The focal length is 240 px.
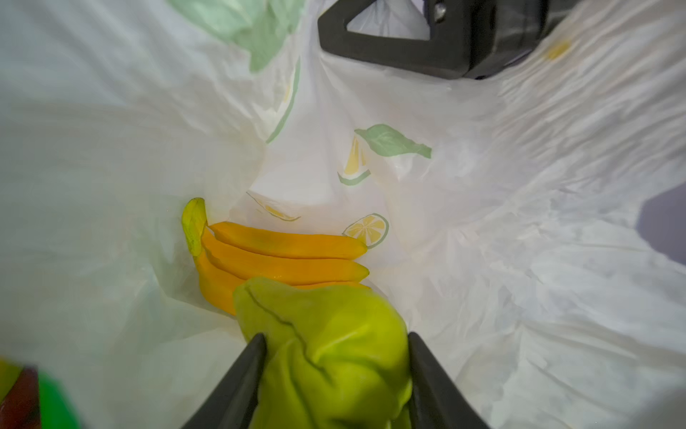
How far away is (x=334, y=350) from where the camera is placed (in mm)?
76

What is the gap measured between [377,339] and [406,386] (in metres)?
0.017

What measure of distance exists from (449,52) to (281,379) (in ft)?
0.449

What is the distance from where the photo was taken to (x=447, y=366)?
0.200m

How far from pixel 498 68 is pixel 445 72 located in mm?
21

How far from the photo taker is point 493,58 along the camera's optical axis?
3.70 inches

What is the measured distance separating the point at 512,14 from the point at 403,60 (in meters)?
0.045

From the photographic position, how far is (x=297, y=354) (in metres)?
0.078

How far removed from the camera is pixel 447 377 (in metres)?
0.071

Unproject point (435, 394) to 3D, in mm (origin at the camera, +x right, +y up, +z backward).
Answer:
(27, -46, -65)

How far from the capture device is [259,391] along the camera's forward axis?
8.1cm

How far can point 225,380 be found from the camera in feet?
0.231

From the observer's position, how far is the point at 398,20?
12.2 centimetres

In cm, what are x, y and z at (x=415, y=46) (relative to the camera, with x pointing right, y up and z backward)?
(3.7, 7.3, -11.4)
